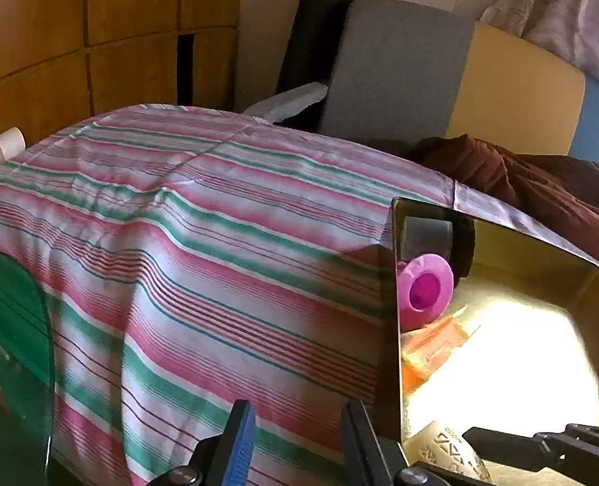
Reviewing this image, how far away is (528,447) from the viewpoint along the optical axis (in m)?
0.128

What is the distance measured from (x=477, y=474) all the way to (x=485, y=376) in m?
0.114

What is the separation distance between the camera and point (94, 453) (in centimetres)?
15.4

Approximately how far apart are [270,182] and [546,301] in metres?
0.351

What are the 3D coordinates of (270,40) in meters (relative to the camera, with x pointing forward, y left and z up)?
(1.267, 0.116, 0.854)

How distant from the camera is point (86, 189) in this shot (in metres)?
0.391

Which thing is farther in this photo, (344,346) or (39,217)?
(39,217)

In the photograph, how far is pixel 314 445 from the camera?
0.584 feet

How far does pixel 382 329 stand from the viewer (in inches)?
10.12

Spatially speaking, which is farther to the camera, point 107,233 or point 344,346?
point 107,233

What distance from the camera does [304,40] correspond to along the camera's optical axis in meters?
1.048

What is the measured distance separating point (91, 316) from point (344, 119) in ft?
3.193

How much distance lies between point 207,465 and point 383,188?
16.47 inches

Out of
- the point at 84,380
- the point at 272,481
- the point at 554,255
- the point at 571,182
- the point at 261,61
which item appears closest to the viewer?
the point at 272,481

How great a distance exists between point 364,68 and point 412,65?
14.5 centimetres

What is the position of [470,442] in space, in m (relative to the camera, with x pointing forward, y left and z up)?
(0.156, -0.099, -0.108)

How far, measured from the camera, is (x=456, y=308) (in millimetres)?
283

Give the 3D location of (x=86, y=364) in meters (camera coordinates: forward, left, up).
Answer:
(0.198, 0.149, -0.077)

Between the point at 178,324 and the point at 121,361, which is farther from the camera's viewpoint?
the point at 178,324

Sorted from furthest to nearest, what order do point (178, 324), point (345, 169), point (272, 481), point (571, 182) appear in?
point (571, 182), point (345, 169), point (178, 324), point (272, 481)

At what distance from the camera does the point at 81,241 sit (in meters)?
0.310

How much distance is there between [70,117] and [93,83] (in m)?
0.110

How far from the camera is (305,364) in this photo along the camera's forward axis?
0.224 m
